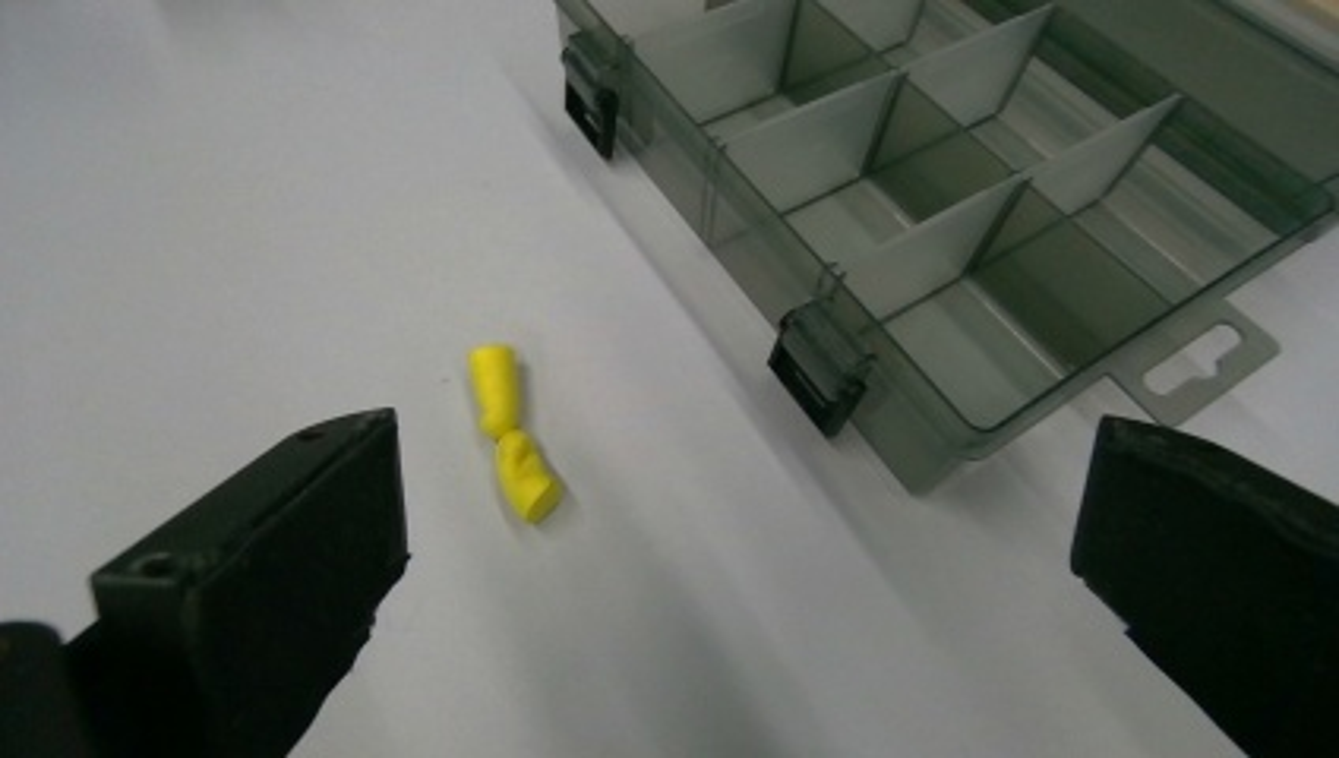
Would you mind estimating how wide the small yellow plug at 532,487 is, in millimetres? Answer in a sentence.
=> The small yellow plug at 532,487 has a width of 12 millimetres.
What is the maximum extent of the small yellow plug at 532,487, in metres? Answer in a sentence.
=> The real-world length of the small yellow plug at 532,487 comes to approximately 0.021 metres.
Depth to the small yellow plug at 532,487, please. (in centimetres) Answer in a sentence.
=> The small yellow plug at 532,487 sits 16.5 centimetres from the camera.
